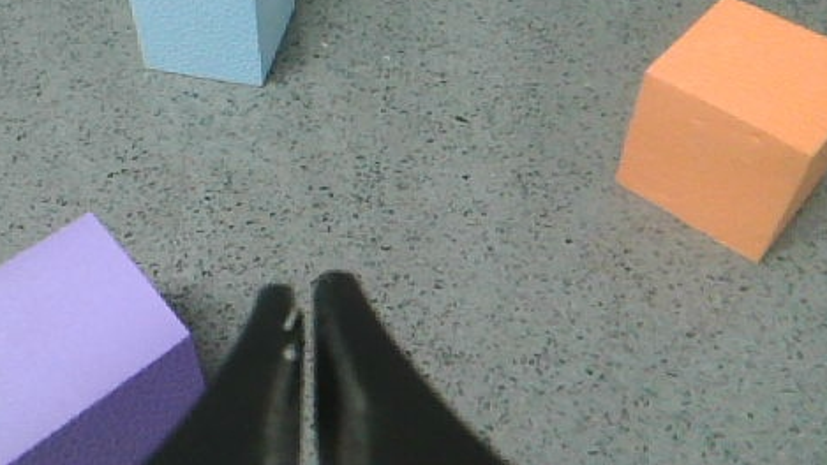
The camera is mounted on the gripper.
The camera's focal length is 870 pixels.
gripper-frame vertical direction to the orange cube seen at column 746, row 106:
Down.
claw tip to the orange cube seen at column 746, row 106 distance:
237 millimeters.
